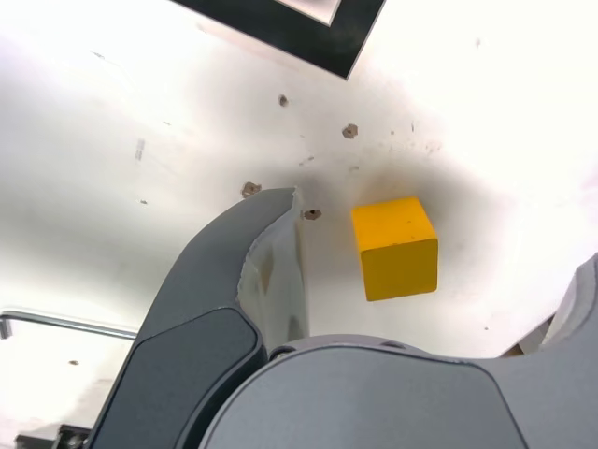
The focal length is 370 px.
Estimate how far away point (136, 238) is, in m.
0.23
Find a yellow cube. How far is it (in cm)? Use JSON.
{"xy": [397, 240], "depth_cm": 18.6}
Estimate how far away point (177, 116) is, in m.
0.18
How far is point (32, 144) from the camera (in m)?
0.19
